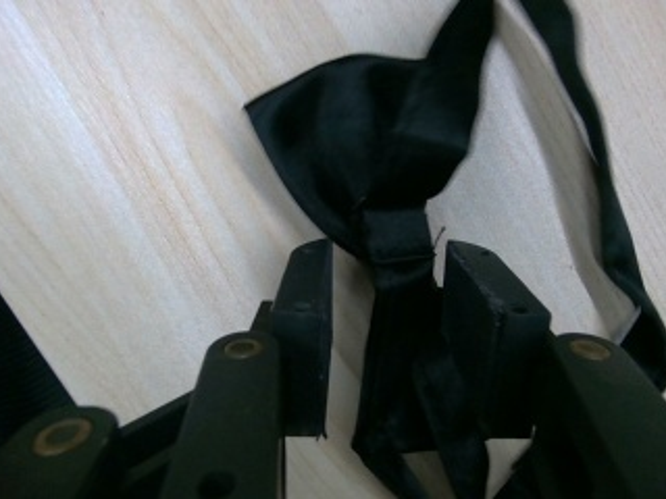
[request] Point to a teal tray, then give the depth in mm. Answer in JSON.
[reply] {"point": null, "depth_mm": null}
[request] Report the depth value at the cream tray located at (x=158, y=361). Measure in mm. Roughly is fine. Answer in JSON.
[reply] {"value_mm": null}
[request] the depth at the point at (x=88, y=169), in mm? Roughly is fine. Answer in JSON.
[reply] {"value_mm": 118}
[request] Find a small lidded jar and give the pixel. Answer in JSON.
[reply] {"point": null}
